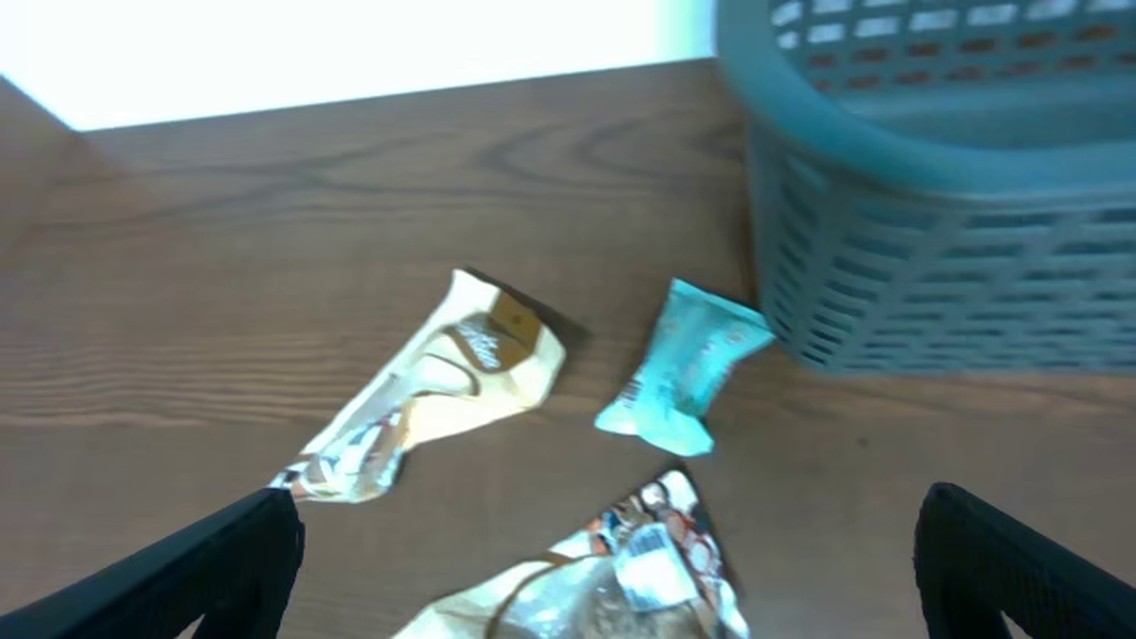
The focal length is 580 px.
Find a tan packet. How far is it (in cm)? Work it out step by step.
Position in the image: (471, 371)
Edge pixels: (353, 501), (524, 306)
Span in pixels = sqrt((524 - 353)**2 + (501 - 306)**2) = 259 px
Actual span ~ 17.8 cm
Distance from the camera = focal length * actual span / span in pixels = 580 * 17.8 / 259 = 39.9 cm
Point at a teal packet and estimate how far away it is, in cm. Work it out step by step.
Position in the image: (712, 331)
Edge pixels: (649, 442), (727, 300)
Span in pixels = sqrt((727 - 649)**2 + (442 - 300)**2) = 162 px
Actual span ~ 11.5 cm
Distance from the camera = focal length * actual span / span in pixels = 580 * 11.5 / 162 = 41.2 cm
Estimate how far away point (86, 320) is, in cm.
54.0
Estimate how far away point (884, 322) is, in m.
0.29
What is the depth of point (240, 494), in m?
0.44
